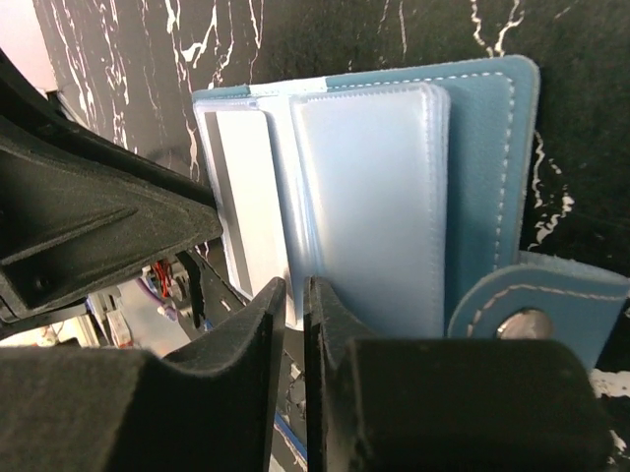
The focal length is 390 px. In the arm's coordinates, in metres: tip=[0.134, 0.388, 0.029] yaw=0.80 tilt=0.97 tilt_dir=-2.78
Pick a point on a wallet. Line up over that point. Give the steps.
Wallet: at (377, 182)
Spot straight below the gripper: (298, 281)
Error right in the image ≈ 0.033 m
Error up in the image ≈ 0.050 m
Image right, in the arm's axes = (cos(yaw), sin(yaw)) = (cos(0.80), sin(0.80)) = (0.697, 0.717)
Image up, in the arm's axes = (-sin(yaw), cos(yaw)) = (-0.717, 0.697)
Move = error right × image right + error up × image up = 0.033 × (0.697, 0.717) + 0.050 × (-0.717, 0.697) = (-0.013, 0.059) m
Goal = tip + move = (0.134, 0.388) + (-0.013, 0.059) = (0.121, 0.447) m
Distance to move = √((-0.013)² + 0.059²) = 0.060 m
Lined up to begin with (within 0.02 m)? 0.060 ≥ 0.02, so no
